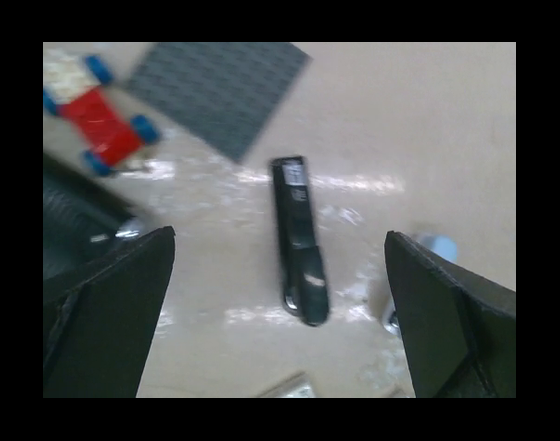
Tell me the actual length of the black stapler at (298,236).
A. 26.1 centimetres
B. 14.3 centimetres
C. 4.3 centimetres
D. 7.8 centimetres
B

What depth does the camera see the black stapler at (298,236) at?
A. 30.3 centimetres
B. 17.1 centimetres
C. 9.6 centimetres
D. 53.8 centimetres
A

